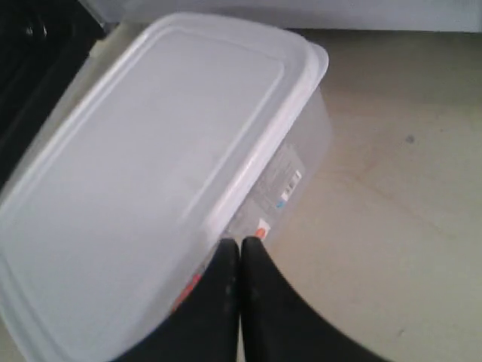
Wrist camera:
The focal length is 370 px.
Tell me how much farther the gripper must advance to line up with the small red-and-blue label at (286, 185).
=> 0.066m
Which side of the fingers is the small red-and-blue label at (286, 185) on, and how far over?
=> 0.024m right
